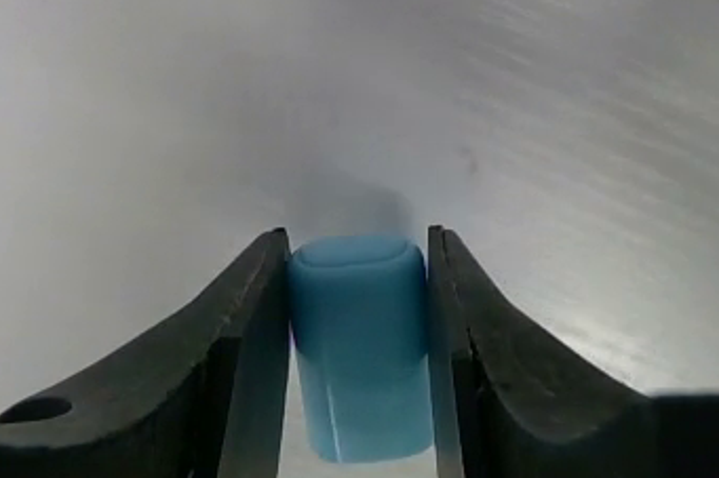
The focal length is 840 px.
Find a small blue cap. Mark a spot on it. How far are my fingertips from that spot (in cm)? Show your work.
Where the fingertips would meet: pixel (360, 248), depth ≈ 14.9 cm
Small blue cap: pixel (355, 346), depth ≈ 13.8 cm
Forward = object depth - fingertip depth = 13.8 - 14.9 = -1.1 cm
Right of the fingertips ≈ -0.1 cm
Down from the fingertips ≈ 1.5 cm
Straight-line distance = √(forward² + right² + down²) = √((-1.1)² + (-0.1)² + 1.5²) = 1.9 cm
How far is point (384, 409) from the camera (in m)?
0.142
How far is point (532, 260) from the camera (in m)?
0.173
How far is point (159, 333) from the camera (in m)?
0.097
